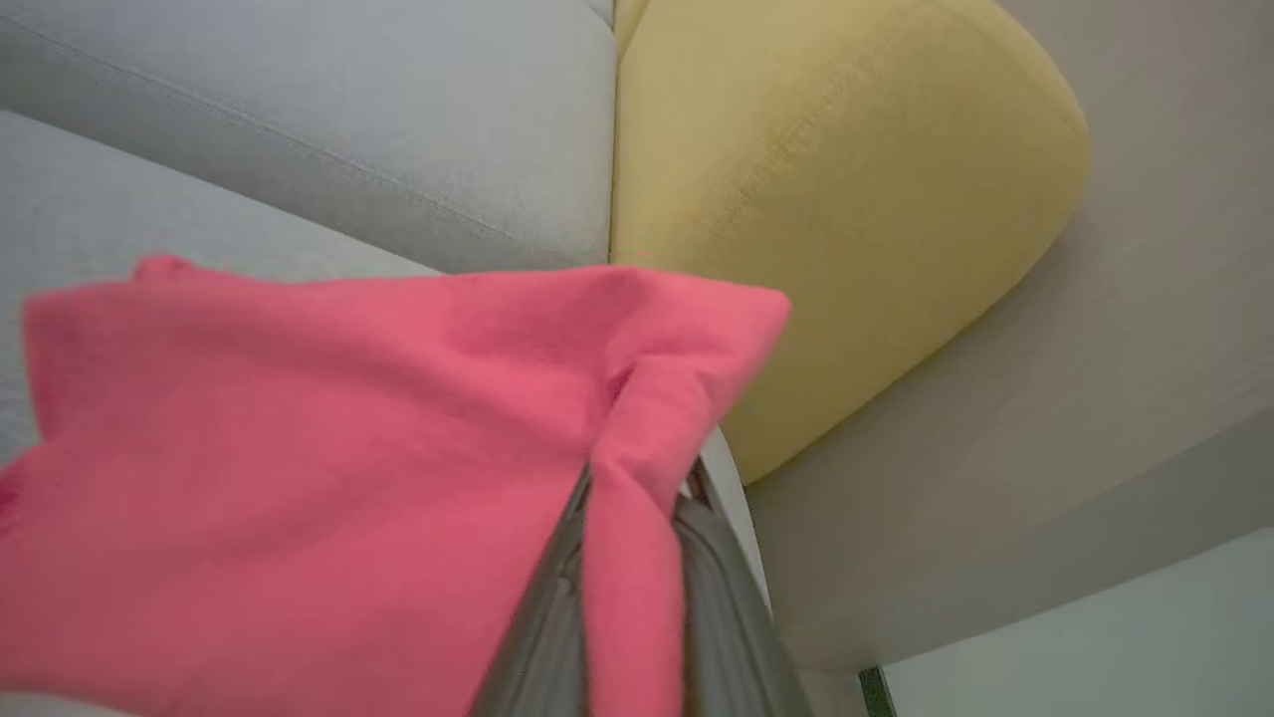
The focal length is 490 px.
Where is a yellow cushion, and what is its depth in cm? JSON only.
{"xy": [851, 132], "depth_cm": 35.0}
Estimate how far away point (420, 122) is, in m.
0.460
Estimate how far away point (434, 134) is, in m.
0.461
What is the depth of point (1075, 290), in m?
0.426
